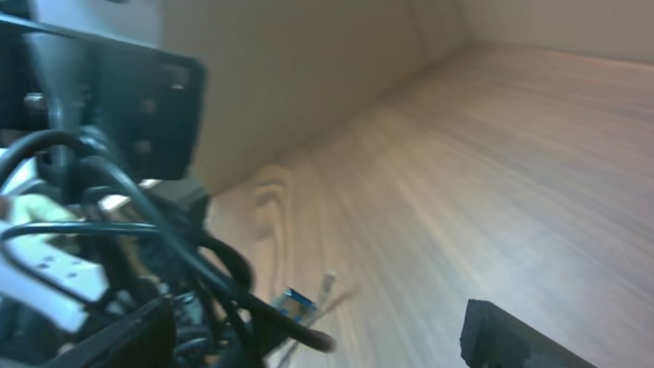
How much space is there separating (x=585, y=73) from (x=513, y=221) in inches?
12.54

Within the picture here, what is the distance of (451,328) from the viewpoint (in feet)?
1.147

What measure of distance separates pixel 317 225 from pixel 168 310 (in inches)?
20.54

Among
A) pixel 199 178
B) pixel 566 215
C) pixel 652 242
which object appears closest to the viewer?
pixel 652 242

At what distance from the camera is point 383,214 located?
1.775 ft

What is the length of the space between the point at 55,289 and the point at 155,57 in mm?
326

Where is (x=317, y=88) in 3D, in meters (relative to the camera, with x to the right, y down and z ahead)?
(-0.023, -0.233, 0.879)

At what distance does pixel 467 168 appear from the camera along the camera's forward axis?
0.522 metres

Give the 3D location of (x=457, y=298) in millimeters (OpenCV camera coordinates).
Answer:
(135, 118, 371)

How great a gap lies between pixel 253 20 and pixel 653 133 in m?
0.718

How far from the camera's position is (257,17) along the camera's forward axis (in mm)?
785

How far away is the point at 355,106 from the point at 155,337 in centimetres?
87.2

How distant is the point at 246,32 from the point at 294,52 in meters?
0.114

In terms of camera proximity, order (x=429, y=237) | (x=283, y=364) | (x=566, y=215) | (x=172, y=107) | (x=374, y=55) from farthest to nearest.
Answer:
(x=374, y=55), (x=429, y=237), (x=283, y=364), (x=566, y=215), (x=172, y=107)

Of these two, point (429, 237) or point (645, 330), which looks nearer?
point (645, 330)

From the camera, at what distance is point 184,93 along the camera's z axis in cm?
19.3

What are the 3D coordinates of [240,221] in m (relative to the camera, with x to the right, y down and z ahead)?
(-0.184, 0.081, 0.770)

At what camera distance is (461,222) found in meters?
0.448

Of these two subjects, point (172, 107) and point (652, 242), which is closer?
point (172, 107)

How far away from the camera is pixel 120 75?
6.27 inches

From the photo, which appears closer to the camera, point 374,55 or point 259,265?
point 259,265

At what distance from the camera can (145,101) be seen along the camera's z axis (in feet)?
0.586

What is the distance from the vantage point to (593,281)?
1.038ft
